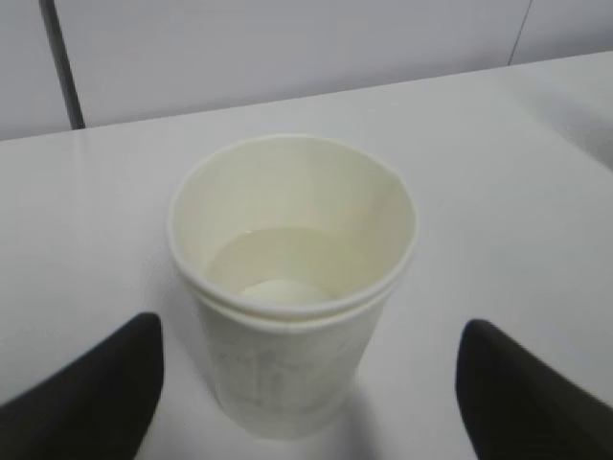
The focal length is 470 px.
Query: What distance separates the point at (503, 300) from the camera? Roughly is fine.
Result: Roughly 22 centimeters.
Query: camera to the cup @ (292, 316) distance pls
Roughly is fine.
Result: Roughly 10 centimeters.
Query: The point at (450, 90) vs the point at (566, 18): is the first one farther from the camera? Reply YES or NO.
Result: NO.
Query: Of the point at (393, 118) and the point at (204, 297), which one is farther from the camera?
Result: The point at (393, 118).
